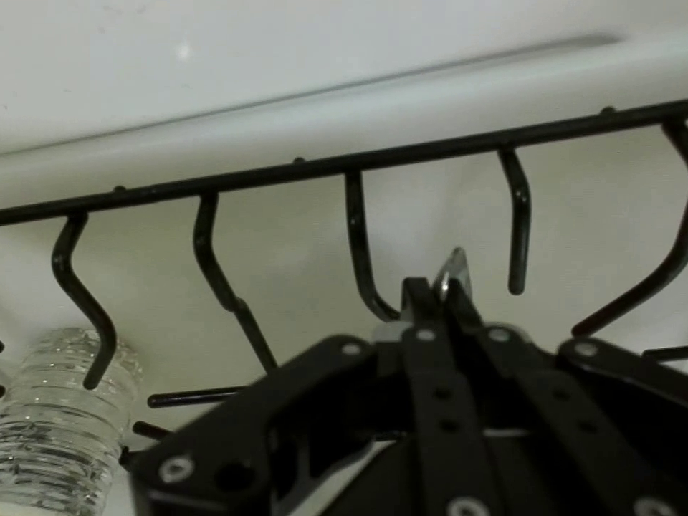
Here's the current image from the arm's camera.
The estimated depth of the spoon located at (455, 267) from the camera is 17.2 centimeters.
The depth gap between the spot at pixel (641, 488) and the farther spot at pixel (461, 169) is 14.7 centimeters.
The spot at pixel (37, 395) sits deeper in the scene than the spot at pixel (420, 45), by 6.0 centimeters.
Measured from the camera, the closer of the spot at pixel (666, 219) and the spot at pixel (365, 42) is the spot at pixel (365, 42).
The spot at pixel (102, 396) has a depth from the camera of 26.4 centimeters.
